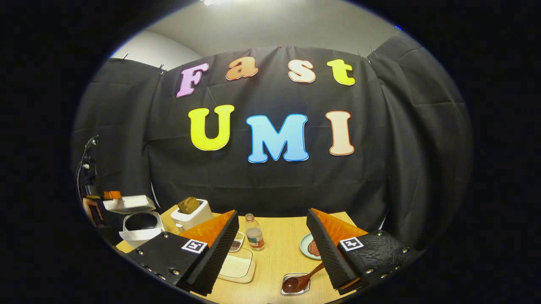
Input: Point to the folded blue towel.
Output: I can't see the folded blue towel here.
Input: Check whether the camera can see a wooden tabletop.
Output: Yep
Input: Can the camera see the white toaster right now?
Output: Yep
